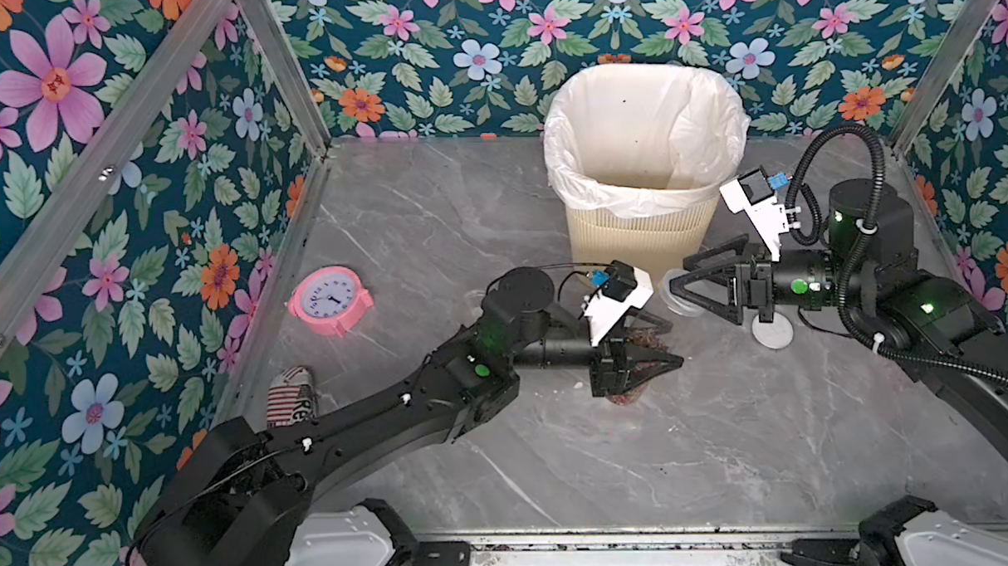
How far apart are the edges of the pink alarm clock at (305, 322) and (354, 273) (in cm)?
10.3
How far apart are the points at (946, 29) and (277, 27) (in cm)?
116.4
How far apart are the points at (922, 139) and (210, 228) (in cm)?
128.1
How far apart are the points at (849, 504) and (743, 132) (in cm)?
51.7
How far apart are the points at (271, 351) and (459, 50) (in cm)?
59.3
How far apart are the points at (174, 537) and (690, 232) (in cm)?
66.8
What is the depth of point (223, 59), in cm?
95.6
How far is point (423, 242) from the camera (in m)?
1.07
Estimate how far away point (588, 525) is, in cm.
80.1
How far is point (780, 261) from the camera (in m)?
0.60
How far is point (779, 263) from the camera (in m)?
0.60
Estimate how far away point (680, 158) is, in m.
0.94
